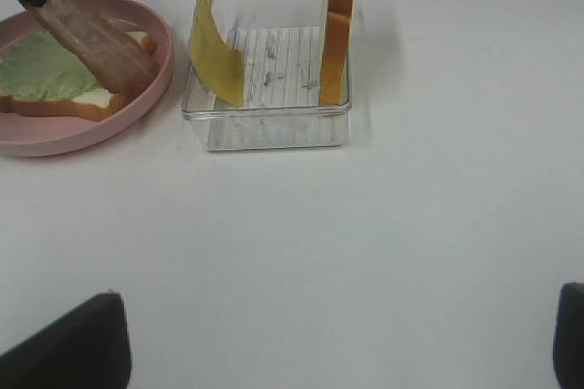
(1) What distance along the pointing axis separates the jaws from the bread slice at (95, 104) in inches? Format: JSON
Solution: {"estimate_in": 14.6}
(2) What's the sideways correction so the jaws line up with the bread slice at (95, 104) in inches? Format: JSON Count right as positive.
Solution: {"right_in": -7.8}
